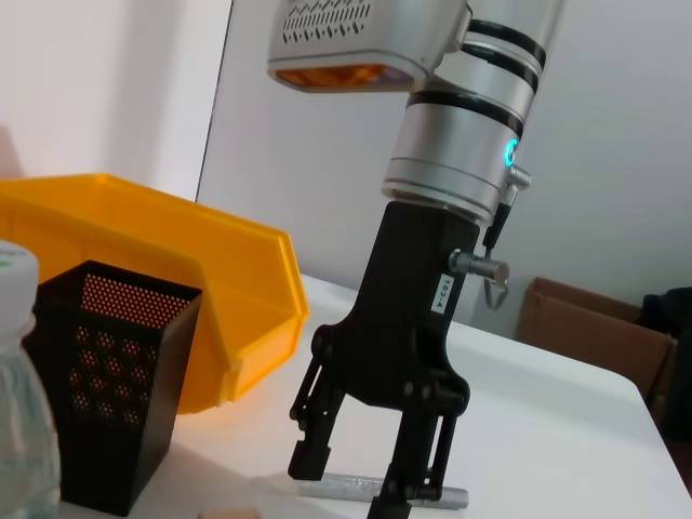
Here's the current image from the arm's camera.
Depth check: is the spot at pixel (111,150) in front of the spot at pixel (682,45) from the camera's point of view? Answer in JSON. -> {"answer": true}
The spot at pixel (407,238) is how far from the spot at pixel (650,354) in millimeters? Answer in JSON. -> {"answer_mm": 2664}
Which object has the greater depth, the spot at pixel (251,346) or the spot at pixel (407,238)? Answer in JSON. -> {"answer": "spot at pixel (251,346)"}
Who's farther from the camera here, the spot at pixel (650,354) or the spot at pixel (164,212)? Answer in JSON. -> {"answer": "spot at pixel (650,354)"}
